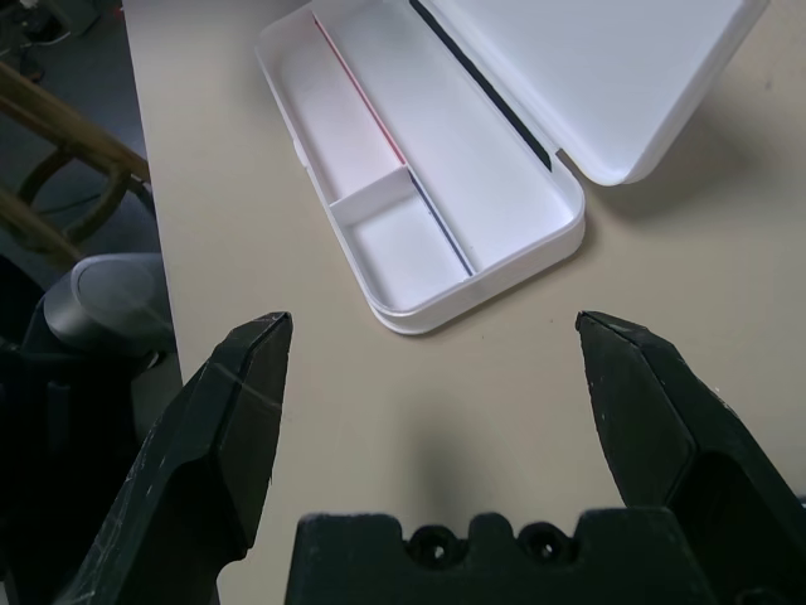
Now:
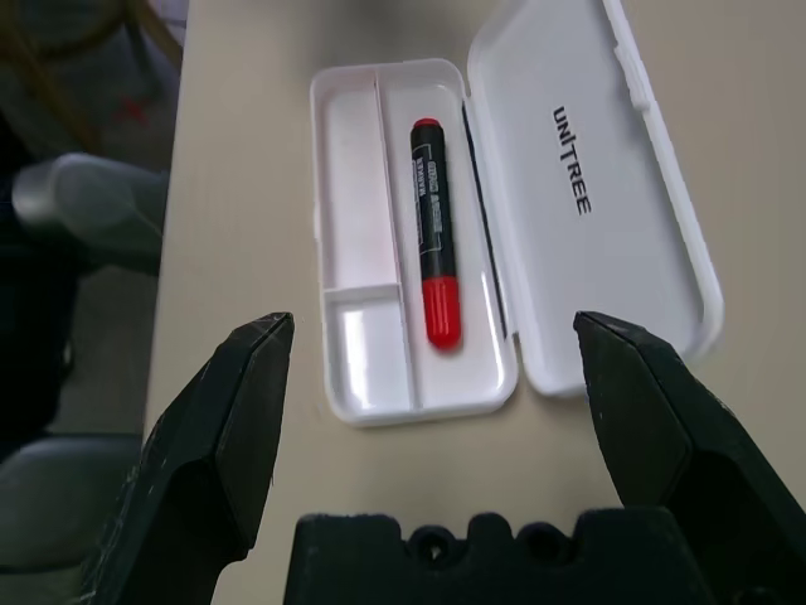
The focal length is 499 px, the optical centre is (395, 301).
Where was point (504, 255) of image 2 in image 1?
[508, 89]
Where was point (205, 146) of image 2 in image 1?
[177, 148]
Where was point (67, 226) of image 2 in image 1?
[99, 322]
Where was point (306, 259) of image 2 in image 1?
[303, 194]
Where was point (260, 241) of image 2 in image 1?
[251, 200]
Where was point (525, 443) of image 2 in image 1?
[627, 263]
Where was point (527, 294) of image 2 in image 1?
[550, 106]
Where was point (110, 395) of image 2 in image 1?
hidden
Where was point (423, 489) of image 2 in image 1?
[523, 362]
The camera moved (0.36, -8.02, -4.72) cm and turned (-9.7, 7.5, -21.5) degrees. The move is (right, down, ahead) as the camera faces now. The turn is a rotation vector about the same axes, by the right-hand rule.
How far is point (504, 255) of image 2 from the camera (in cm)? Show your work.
In image 1: (508, 89)
Lens distortion: small
Without the rotation = (508, 89) rotated by (9.7, -7.5, 21.5) degrees = (538, 41)
Shift in y = 41 - 255 = -214 px
Pixels from centre = 41 - 301 = -260 px
Depth = (focal length · move down - pixels from centre · move ahead) / shift = (499 · (-8.02) - (-260) · (-4.72)) / (-214) = (-4001.98 - 1227.2) / (-214) = -5229.18 / (-214) = 24.4 cm
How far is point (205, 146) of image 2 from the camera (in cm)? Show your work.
In image 1: (177, 148)
Lens distortion: small
Without the rotation = (177, 148) rotated by (9.7, -7.5, 21.5) degrees = (174, -58)
Shift in y = -58 - 146 = -204 px
Pixels from centre = -58 - 301 = -359 px
Depth = (focal length · move down - pixels from centre · move ahead) / shift = (499 · (-8.02) - (-359) · (-4.72)) / (-204) = (-4001.98 - 1694.48) / (-204) = -5696.46 / (-204) = 27.9 cm
